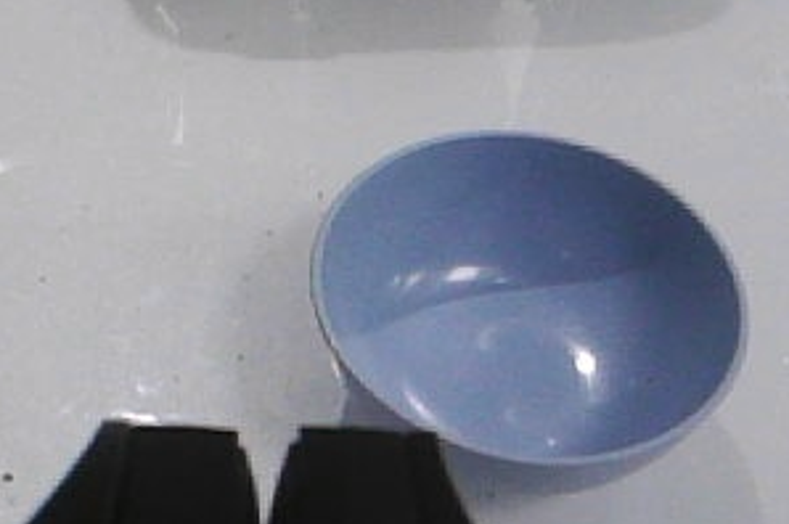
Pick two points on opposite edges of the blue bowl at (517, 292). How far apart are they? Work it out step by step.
True size ≈ 13.3 cm
Opposite edges: (315, 246), (739, 352)
Size in pixels = √((739 - 315)² + (352 - 246)²) = 437 px
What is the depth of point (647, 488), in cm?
42.4
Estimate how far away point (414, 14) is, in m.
0.582
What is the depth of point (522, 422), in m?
0.434
